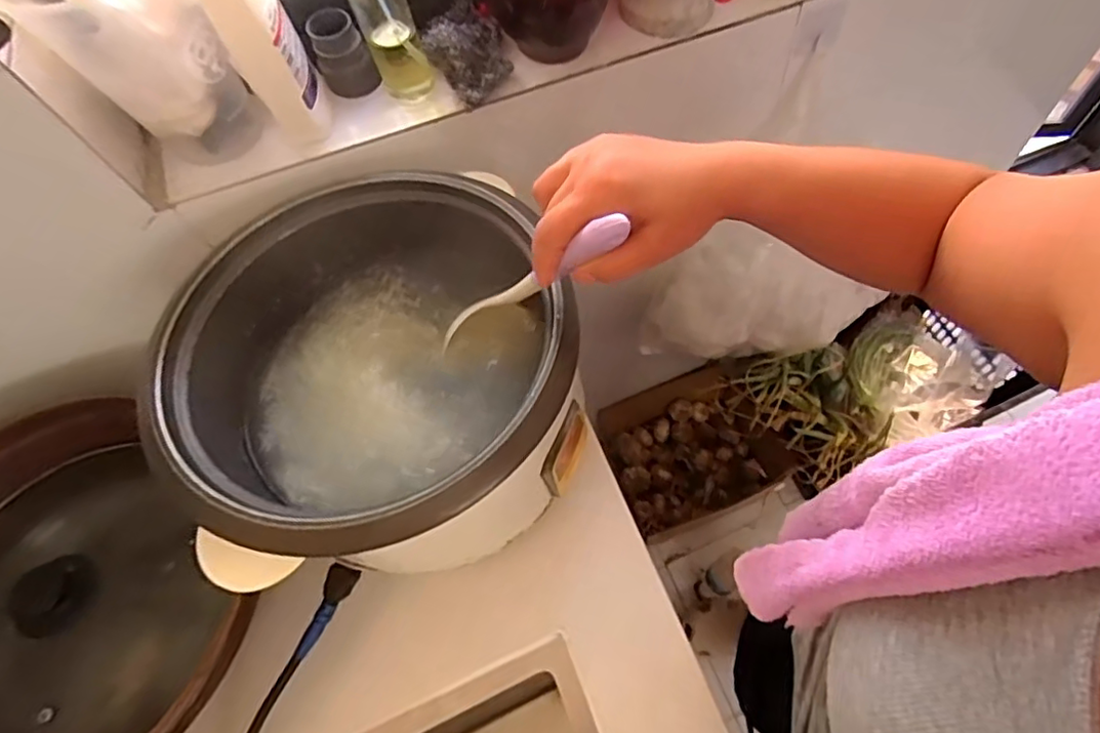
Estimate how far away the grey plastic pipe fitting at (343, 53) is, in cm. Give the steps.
Edge pixels: (320, 9), (362, 97)
Physical size ≈ 8.5 cm
Size in the image = √((362 - 320)² + (97 - 9)²) = 98 px
Focal length ≈ 610 px
Distance from the camera = focal length × physical size / size in the image = 610 × 8.5 / 98 = 52.9 cm
